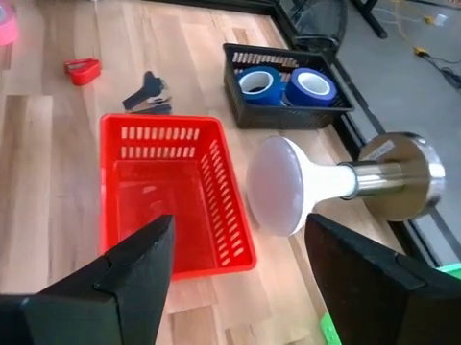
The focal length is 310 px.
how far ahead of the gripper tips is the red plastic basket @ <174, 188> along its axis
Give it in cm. 19.8
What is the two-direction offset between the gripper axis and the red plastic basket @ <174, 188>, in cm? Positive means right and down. [-5.4, 7.2]
